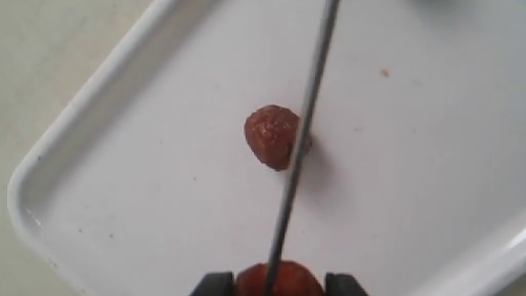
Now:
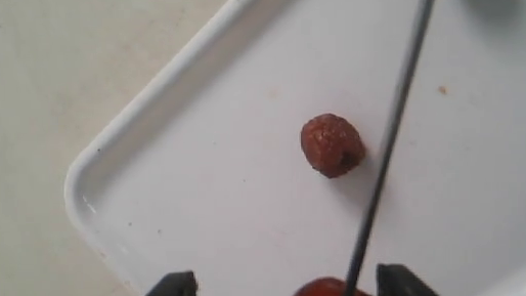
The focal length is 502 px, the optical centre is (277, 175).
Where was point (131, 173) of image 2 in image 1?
[76, 179]
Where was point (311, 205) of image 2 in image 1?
[264, 198]
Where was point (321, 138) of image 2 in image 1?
[265, 131]
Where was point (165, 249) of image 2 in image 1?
[119, 254]
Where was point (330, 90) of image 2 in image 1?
[272, 80]
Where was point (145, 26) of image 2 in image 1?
[76, 24]
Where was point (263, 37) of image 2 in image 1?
[199, 29]
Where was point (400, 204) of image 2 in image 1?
[352, 190]
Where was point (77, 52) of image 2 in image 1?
[7, 57]
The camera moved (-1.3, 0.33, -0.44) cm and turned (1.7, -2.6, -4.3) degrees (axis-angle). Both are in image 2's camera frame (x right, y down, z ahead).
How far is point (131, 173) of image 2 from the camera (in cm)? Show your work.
In image 1: (76, 179)
Lens distortion: small
With the camera's turn undone = (76, 179) rotated by (-1.7, 2.6, 4.3) degrees = (102, 180)
Parallax in x = 102 − 131 = -29 px
Pixels from centre = 102 − 277 = -175 px
Depth = (focal length × move right − pixels from centre × move ahead) ÷ parallax = (502 × (-1.3) − (-175) × (-0.44)) ÷ (-29) = (-652.6 − 77) ÷ (-29) = -729.6 ÷ (-29) = 25.2 cm
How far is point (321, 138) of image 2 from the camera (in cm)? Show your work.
In image 1: (265, 131)
Lens distortion: small
With the camera's turn undone = (265, 131) rotated by (-1.7, 2.6, 4.3) degrees = (291, 146)
Parallax in x = 291 − 321 = -30 px
Pixels from centre = 291 − 277 = 14 px
Depth = (focal length × move right − pixels from centre × move ahead) ÷ parallax = (502 × (-1.3) − 14 × (-0.44)) ÷ (-30) = (-652.6 − (-6.16)) ÷ (-30) = -646.44 ÷ (-30) = 21.5 cm
